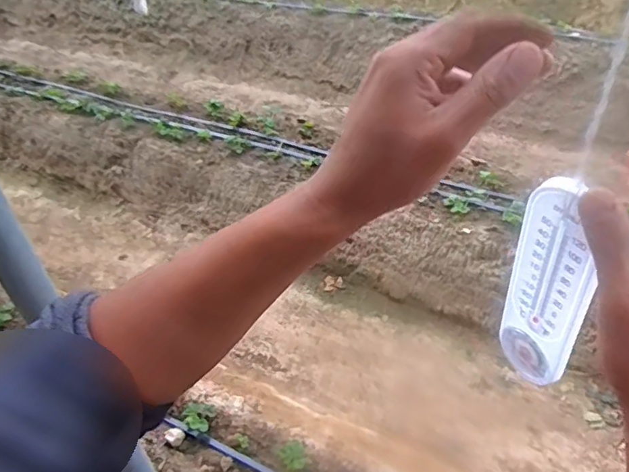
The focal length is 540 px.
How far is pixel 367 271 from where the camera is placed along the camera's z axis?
2.388 m

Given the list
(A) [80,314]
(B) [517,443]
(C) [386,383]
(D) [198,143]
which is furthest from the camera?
(D) [198,143]

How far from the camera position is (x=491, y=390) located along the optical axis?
2.061 m

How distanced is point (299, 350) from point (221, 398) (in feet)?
1.882

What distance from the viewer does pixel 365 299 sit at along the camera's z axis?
7.899 ft

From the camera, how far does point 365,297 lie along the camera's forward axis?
242.2 cm

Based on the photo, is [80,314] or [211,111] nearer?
[80,314]

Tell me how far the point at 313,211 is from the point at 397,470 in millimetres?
1421

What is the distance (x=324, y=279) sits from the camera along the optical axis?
2437 millimetres

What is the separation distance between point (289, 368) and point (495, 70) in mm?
1977

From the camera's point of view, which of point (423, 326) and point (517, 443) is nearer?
point (517, 443)

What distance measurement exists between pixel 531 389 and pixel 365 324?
68.8cm

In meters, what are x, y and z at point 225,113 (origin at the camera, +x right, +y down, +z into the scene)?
(-0.464, -0.639, 2.822)

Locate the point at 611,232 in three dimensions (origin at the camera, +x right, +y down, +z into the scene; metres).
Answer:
(0.170, -0.002, 0.308)

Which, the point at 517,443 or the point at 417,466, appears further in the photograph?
the point at 517,443

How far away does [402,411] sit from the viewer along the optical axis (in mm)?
2035

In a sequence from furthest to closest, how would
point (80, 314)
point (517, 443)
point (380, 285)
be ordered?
point (380, 285) → point (517, 443) → point (80, 314)

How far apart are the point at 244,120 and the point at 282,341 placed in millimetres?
1195

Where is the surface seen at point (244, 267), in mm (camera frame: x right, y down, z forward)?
(-45, 20, 350)

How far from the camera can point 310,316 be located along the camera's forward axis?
90.53 inches

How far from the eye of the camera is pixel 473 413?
2003 mm

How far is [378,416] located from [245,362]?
0.546 metres

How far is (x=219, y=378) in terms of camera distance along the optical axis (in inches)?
74.21
